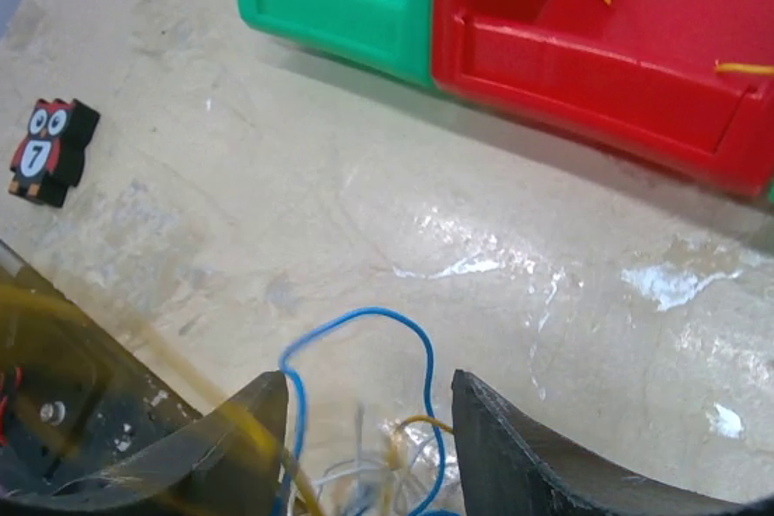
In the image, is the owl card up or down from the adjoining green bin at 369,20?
down
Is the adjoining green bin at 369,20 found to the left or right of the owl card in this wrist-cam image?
right
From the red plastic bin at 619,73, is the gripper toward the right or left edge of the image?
left
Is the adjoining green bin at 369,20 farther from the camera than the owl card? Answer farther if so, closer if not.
closer
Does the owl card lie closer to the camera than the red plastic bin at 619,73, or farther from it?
farther
